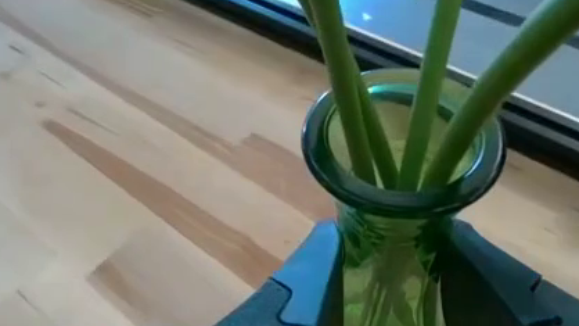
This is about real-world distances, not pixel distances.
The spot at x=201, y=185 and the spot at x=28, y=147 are 11.7 cm apart.
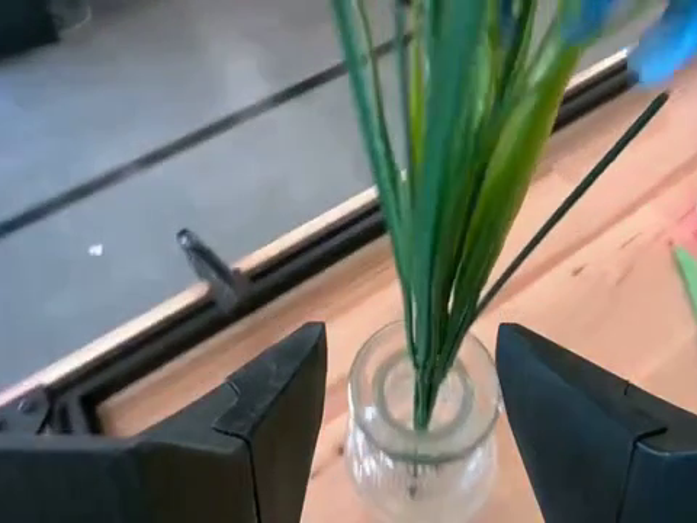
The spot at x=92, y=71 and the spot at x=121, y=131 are 51.7 cm apart.
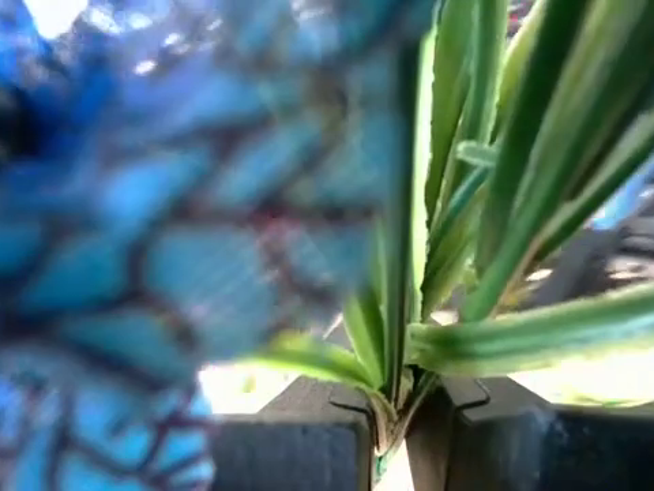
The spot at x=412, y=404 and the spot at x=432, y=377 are 1.2 cm apart.
